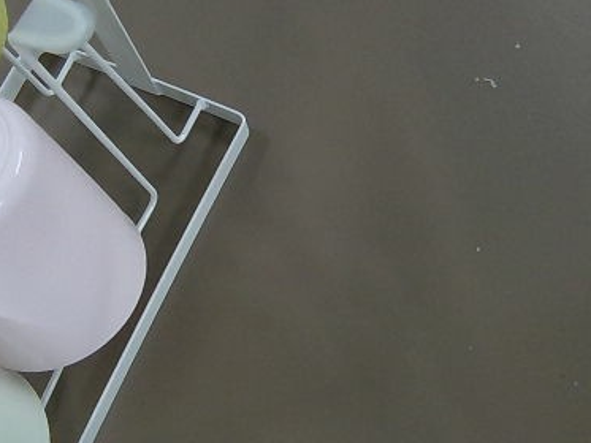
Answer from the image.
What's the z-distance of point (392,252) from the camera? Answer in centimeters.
36.2
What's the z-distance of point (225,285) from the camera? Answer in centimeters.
36.4
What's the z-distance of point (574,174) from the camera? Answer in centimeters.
36.8
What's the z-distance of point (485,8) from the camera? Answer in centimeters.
40.2
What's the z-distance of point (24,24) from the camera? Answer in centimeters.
23.3
